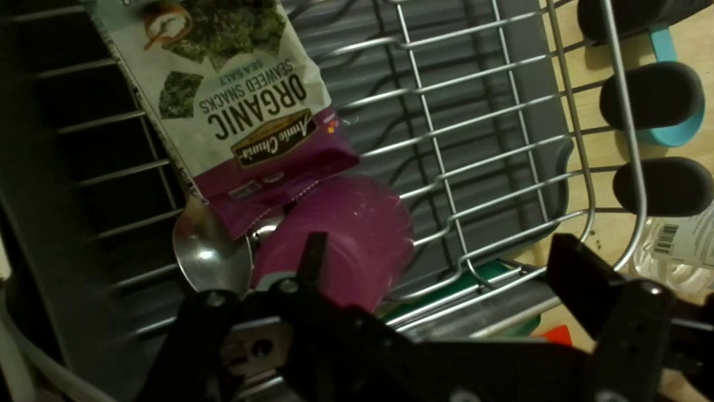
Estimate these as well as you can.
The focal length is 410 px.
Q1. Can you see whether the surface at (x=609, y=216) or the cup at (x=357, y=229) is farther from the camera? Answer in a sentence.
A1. Between the cup at (x=357, y=229) and the surface at (x=609, y=216), the one that lies farther from the camera is the surface at (x=609, y=216).

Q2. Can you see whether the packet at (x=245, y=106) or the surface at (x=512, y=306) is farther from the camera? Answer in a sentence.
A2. Between the surface at (x=512, y=306) and the packet at (x=245, y=106), the one that lies farther from the camera is the surface at (x=512, y=306).

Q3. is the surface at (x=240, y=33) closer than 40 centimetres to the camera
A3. yes

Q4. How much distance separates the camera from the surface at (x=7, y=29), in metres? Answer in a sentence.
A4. The camera sees the surface at (x=7, y=29) at a depth of 0.203 metres.

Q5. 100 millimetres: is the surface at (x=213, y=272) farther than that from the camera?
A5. yes

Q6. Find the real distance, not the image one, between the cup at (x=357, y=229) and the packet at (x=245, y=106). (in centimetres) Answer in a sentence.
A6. Measured in 3D, the distance from the cup at (x=357, y=229) to the packet at (x=245, y=106) is 8.8 centimetres.

